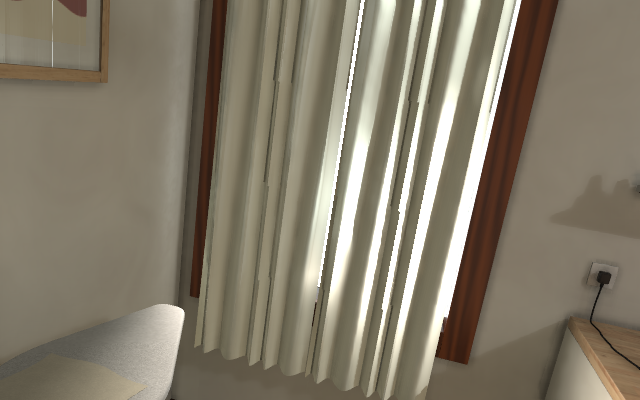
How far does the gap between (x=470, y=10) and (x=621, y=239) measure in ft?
3.017

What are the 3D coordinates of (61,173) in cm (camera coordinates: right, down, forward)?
(-67.2, -6.9, 120.5)

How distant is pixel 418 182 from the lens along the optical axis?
62.94 inches

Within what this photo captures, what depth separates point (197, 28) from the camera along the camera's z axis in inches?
68.39

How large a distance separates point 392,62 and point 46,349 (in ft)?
4.235

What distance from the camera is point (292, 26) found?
1578 millimetres

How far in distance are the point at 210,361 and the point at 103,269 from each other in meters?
0.794

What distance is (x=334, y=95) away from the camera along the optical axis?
156.9 centimetres

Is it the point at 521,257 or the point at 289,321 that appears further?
the point at 289,321

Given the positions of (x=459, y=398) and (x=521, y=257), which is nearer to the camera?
(x=521, y=257)

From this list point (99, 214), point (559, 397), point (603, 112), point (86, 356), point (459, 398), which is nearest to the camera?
point (86, 356)

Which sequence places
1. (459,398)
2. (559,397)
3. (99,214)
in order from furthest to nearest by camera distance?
(459,398) > (559,397) > (99,214)

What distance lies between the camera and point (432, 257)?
64.73 inches

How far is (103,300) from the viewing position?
148.8 centimetres

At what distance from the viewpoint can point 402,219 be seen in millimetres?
1628

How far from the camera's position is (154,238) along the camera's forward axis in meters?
1.723

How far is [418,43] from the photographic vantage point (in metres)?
1.517

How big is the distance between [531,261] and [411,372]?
59.6 cm

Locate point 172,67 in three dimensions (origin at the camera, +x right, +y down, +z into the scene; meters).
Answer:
(-0.516, -0.464, 1.622)

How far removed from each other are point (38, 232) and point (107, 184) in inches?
10.70

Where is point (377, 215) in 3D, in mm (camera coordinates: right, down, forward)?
(201, 54, 1621)

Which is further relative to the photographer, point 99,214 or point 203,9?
point 203,9

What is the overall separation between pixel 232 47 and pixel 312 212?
0.642 m
